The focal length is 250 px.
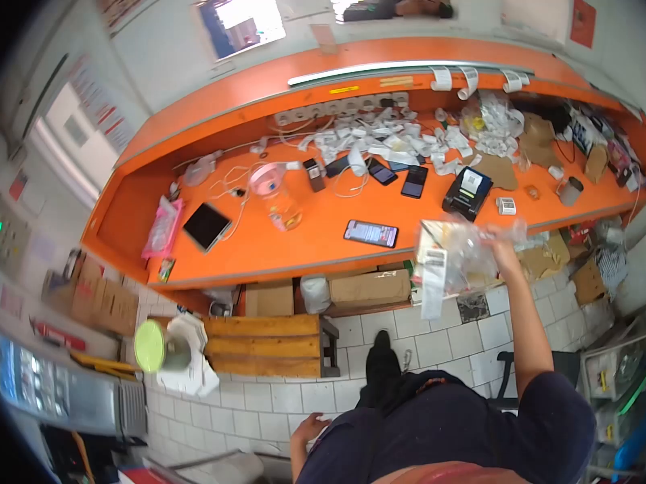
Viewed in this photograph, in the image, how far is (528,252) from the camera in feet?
3.31

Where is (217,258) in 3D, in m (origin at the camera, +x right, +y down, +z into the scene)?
(-0.435, 0.067, 0.957)

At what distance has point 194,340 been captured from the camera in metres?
1.13

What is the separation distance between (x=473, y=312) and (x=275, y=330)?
1.15m

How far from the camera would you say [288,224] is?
870mm

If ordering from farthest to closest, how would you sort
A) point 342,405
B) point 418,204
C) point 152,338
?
point 342,405
point 152,338
point 418,204

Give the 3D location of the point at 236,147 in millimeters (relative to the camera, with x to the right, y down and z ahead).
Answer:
(-501, -530, 1281)

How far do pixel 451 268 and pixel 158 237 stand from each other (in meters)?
1.22

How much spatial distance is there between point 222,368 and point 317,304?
61.8cm

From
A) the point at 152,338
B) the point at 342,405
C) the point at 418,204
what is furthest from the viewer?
the point at 342,405

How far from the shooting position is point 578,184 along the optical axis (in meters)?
0.58

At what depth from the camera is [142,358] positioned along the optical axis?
34.50 inches

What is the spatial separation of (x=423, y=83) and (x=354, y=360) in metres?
1.42

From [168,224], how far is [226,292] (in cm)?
57.2

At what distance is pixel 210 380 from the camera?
3.382ft

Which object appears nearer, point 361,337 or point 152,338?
point 152,338

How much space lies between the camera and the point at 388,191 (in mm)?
888

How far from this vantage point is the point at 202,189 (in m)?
1.16

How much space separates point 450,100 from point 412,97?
0.21 m

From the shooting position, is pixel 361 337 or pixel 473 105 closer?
pixel 473 105

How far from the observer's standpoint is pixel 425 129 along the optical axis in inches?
39.64

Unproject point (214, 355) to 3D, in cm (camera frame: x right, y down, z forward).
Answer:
(-56.0, 57.0, 108.5)

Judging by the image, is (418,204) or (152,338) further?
(152,338)
